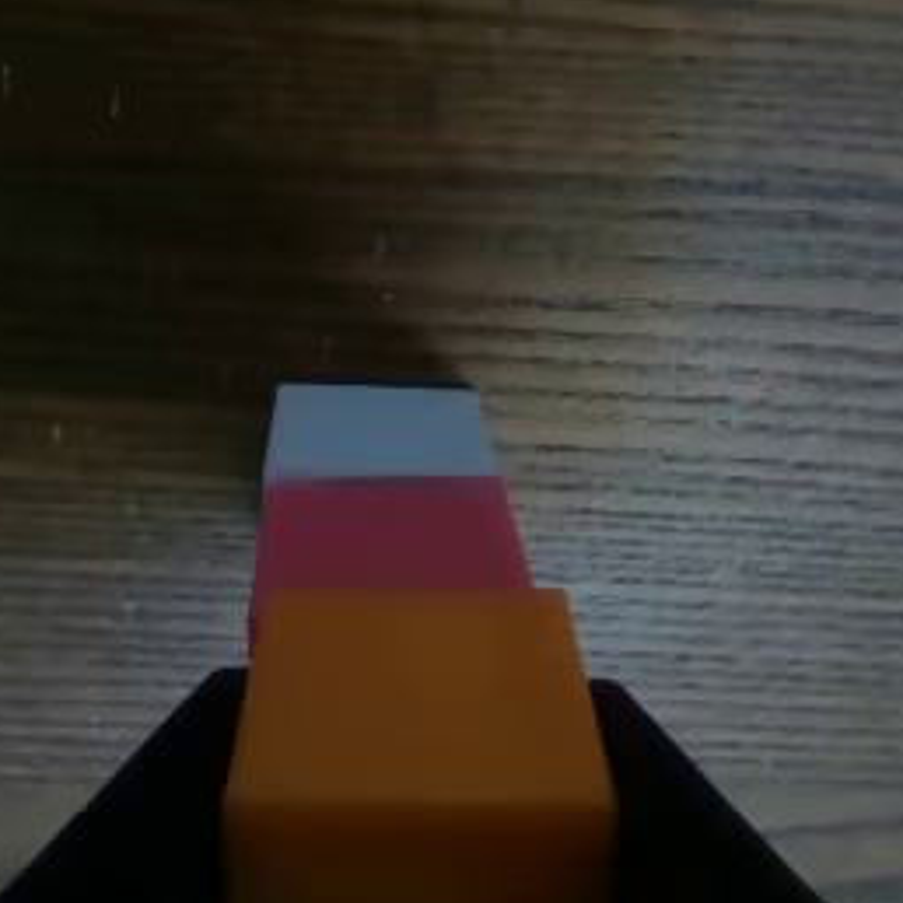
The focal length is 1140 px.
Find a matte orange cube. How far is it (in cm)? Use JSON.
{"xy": [418, 810], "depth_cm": 7.3}
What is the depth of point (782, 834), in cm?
17.0
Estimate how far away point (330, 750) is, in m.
0.077
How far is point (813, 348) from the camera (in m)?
0.149
